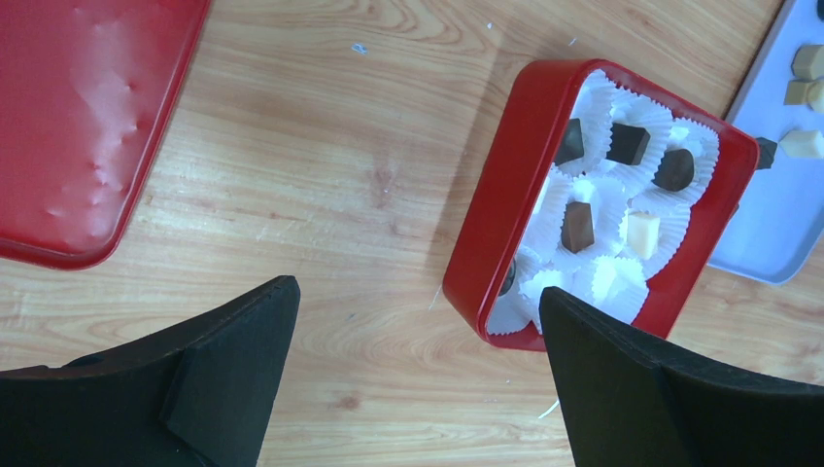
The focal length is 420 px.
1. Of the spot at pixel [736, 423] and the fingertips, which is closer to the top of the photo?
the fingertips
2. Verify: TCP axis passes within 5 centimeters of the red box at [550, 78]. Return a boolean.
false
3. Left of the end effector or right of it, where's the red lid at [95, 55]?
left
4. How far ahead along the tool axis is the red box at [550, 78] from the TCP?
approximately 0.147 meters
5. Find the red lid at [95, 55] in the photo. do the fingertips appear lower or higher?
lower
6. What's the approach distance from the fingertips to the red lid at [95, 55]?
approximately 0.104 meters
